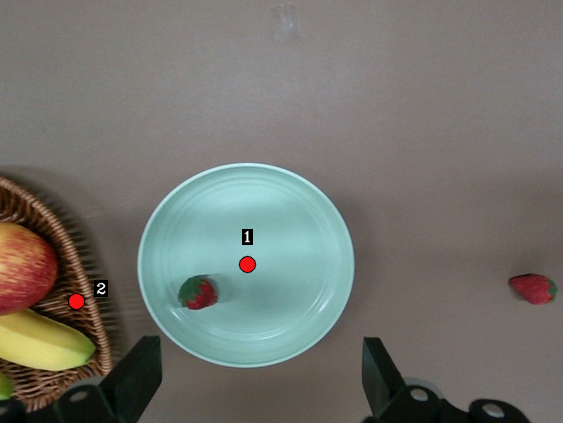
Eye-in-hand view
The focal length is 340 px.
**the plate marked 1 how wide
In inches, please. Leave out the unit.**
7.8

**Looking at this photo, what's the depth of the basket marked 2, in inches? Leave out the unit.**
12.4

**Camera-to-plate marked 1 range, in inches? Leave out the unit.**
13.2

